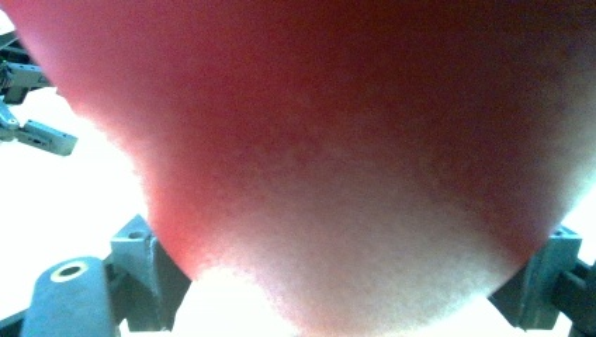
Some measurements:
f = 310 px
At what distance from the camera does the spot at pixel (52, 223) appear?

around 23.3cm

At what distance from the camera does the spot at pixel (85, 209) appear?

around 24.3cm

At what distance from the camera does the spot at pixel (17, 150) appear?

around 30.5cm

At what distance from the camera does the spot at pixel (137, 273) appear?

around 6.8cm

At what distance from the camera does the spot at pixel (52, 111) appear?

around 35.5cm

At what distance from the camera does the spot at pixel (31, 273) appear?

around 20.0cm

